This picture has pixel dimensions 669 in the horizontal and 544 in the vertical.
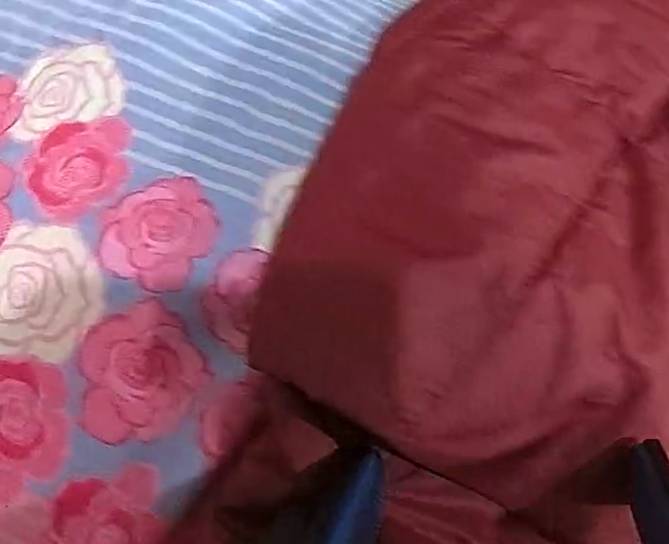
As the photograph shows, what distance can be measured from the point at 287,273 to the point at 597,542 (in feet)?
0.287

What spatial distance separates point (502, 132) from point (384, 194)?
34 millimetres

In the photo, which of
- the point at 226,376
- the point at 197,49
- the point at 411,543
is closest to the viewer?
the point at 411,543

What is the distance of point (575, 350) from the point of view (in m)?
0.121

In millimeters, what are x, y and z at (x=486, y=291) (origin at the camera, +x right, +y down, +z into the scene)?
(33, 4, 124)

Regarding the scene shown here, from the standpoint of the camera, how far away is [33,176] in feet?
0.484

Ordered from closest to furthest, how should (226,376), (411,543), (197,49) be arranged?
(411,543)
(226,376)
(197,49)

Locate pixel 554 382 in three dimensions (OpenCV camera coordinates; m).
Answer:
(0.047, 0.024, 0.119)

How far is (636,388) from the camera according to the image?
4.70 inches

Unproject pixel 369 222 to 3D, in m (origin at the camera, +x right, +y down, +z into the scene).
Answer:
(0.008, -0.011, 0.132)

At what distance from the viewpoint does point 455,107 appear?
0.142m

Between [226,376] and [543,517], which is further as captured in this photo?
[226,376]

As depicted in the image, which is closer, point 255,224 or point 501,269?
point 501,269

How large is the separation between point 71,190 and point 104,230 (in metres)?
0.017

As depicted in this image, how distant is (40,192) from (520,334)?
129 mm

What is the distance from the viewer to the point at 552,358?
12.1cm

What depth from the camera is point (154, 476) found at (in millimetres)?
120

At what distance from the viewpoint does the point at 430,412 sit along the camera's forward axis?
114 millimetres

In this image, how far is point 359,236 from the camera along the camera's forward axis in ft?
0.426

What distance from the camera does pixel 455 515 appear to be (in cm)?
10.9

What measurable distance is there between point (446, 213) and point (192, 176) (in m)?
0.071

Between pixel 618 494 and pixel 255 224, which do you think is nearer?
pixel 618 494

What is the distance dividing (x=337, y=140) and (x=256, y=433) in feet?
0.237
